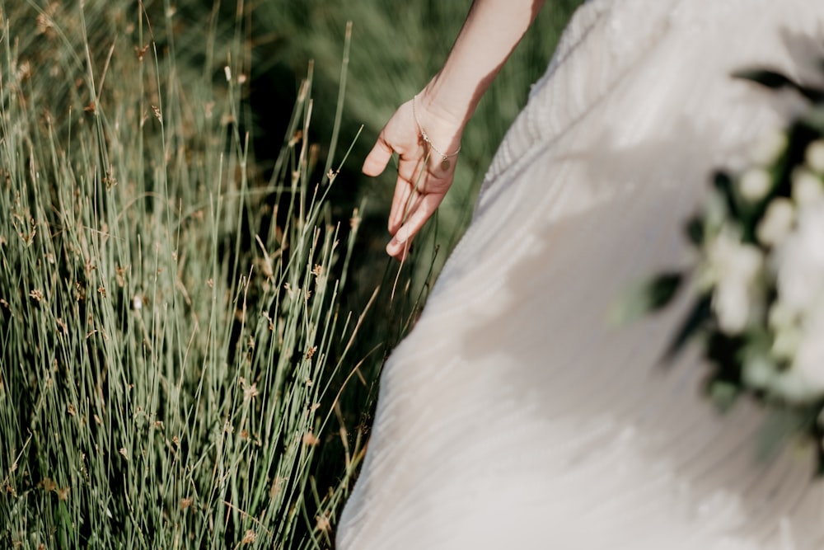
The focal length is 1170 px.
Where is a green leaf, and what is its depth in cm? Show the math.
Pixel: (645, 298)
Edge pixels: (610, 318), (683, 275)
Size in the image = √((683 - 610)² + (318 - 275)²) = 85 px
Real size ≈ 5.9 cm
Depth = focal length × real size / size in the image = 1170 × 5.9 / 85 = 81.2 cm
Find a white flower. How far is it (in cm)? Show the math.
Pixel: (734, 280)
Edge pixels: (732, 231), (735, 333)
Size in the image = √((735 - 732)² + (333 - 231)²) = 102 px
Real size ≈ 6.7 cm
Depth = focal length × real size / size in the image = 1170 × 6.7 / 102 = 76.9 cm
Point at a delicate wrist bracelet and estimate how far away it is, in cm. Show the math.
Pixel: (429, 141)
Edge pixels: (412, 97), (448, 169)
Size in the image = √((448 - 412)² + (169 - 97)²) = 80 px
Real size ≈ 7.4 cm
Depth = focal length × real size / size in the image = 1170 × 7.4 / 80 = 108.2 cm
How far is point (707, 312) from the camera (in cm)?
78.3
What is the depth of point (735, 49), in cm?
81.2
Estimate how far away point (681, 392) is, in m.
0.807
